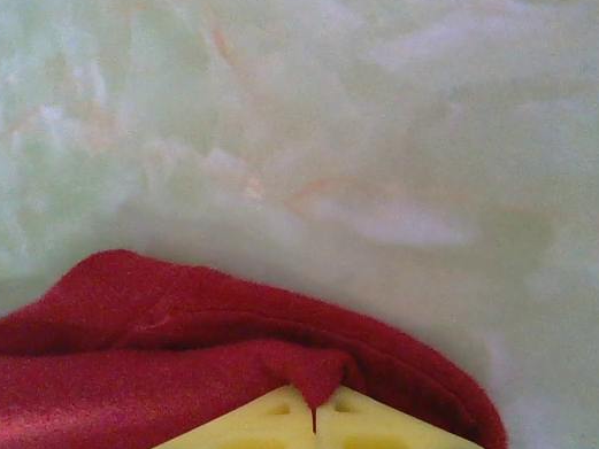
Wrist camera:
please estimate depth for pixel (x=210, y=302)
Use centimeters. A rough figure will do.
about 10 cm
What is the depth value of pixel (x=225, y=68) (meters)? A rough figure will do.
about 0.09 m
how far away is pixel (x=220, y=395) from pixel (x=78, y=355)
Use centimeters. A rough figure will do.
about 4 cm
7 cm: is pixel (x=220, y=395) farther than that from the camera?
yes
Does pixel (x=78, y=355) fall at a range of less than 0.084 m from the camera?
no
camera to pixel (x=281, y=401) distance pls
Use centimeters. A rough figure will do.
about 8 cm
